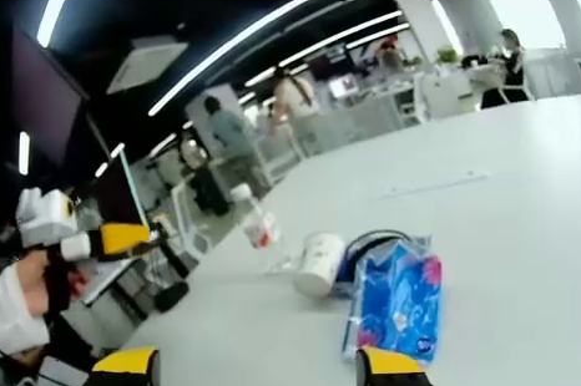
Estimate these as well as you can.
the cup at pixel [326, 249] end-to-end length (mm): 96
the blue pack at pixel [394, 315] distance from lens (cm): 24
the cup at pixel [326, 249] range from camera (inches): 14
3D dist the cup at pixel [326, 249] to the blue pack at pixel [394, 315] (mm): 148
